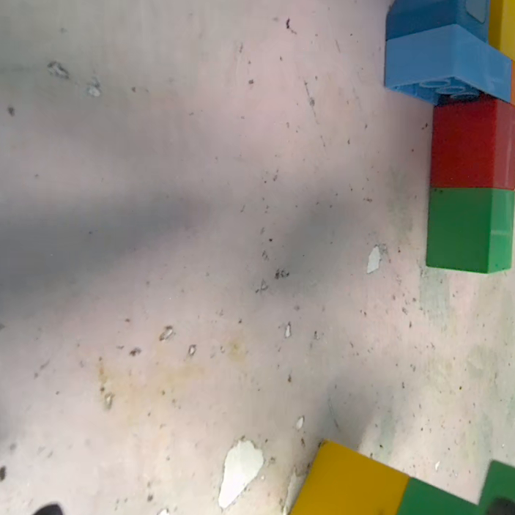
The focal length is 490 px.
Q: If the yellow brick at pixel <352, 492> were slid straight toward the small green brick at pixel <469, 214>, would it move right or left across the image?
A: right
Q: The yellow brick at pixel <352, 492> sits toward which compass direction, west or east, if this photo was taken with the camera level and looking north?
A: east
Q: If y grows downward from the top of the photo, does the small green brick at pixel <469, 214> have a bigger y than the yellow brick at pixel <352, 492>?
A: no
